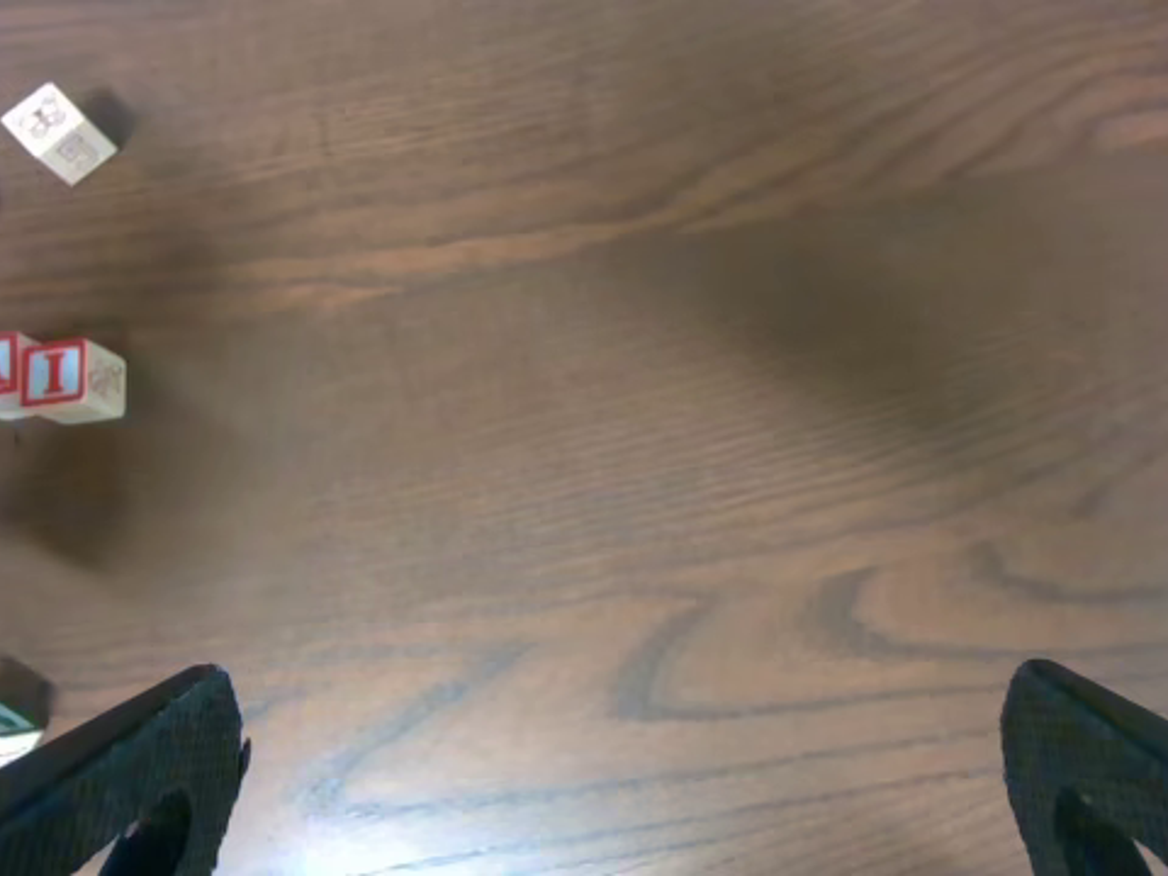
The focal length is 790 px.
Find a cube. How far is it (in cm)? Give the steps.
Position in the image: (74, 373)
Edge pixels: (74, 339), (74, 422)
Size in pixels = 422 − 339 = 83 px
True size ≈ 3.9 cm
Depth = focal length × true size / size in pixels = 790 × 3.9 / 83 = 37.1 cm
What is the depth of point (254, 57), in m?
0.428
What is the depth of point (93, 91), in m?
0.424
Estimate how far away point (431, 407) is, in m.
0.380
